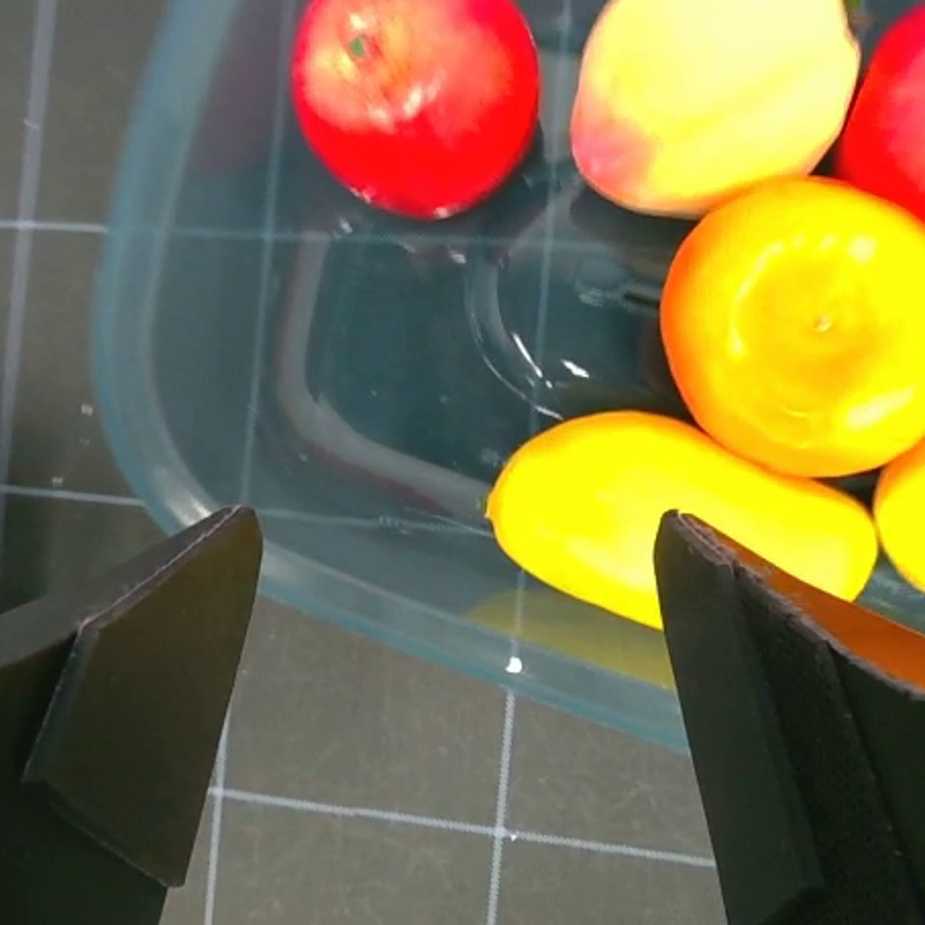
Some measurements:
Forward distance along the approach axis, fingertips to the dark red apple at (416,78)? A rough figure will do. 145 millimeters
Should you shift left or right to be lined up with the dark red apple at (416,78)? Left
